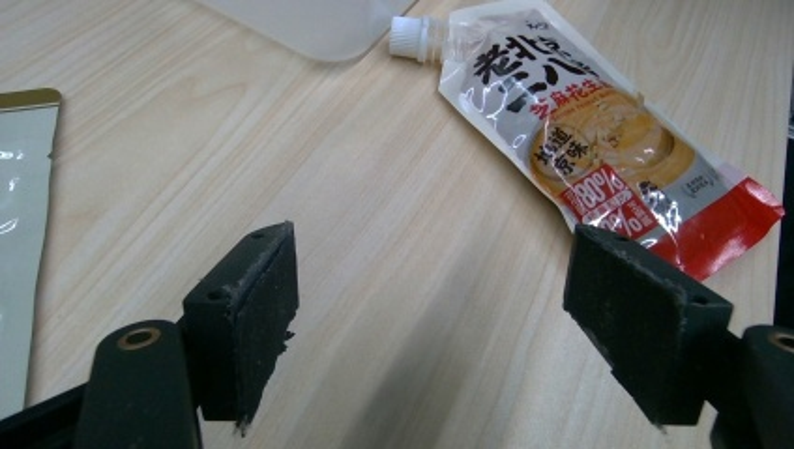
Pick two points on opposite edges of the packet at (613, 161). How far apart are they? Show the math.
Real size ≈ 15.2 cm
Edge pixels: (450, 23), (730, 260)
Size in the image = √((730 − 450)² + (260 − 23)²) = 367 px
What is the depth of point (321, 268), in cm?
14.7
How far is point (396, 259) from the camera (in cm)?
15.2
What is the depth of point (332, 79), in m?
0.19
